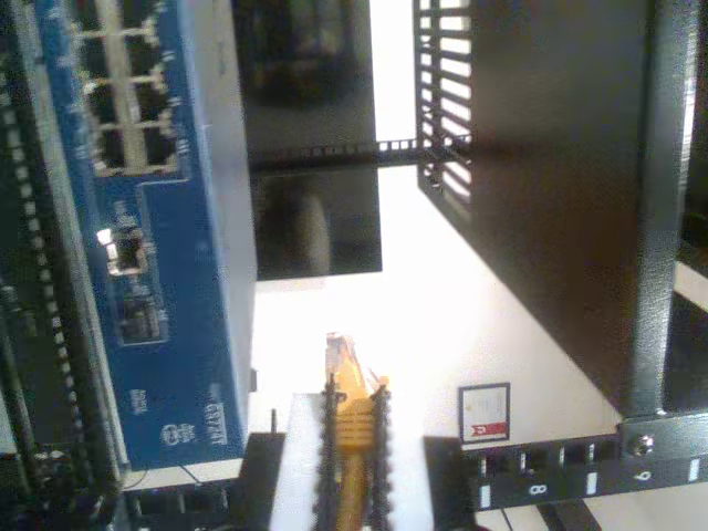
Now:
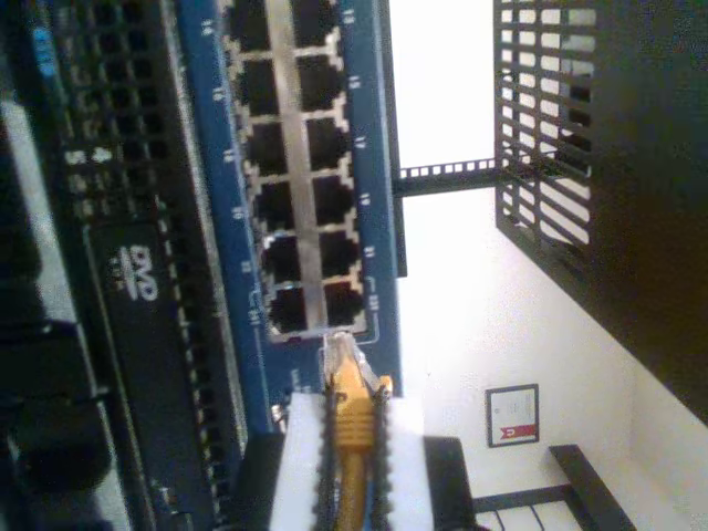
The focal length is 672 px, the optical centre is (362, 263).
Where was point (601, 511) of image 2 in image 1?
[568, 509]
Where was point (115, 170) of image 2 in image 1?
out of view
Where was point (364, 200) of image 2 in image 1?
[168, 57]
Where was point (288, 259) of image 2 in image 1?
[108, 104]
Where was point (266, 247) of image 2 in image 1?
[89, 92]
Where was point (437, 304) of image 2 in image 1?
[411, 302]
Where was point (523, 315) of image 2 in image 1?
[495, 314]
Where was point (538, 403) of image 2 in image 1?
[509, 401]
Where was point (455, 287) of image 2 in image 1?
[428, 285]
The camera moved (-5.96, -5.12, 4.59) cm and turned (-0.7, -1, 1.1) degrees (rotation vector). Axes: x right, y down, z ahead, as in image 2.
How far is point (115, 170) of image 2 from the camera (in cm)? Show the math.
Match in image 1: out of view, so can't triangulate
Depth ≈ 14.8 cm
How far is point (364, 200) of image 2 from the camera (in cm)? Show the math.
Match in image 1: (168, 57)
Lens distortion: small
Corrected for the turn = (168, 57) rotated by (0.7, 1, -1.1) degrees = (176, 53)
Shift in x = 176 - 364 = -188 px
Pixels from centre = 176 - 362 = -186 px
Depth = (focal length × move right - pixels from centre × move ahead) / shift = (672 × (-5.96) - (-186) × 4.59) / (-188) = (-4005.12 - (-853.74)) / (-188) = -3151.38 / (-188) = 16.8 cm
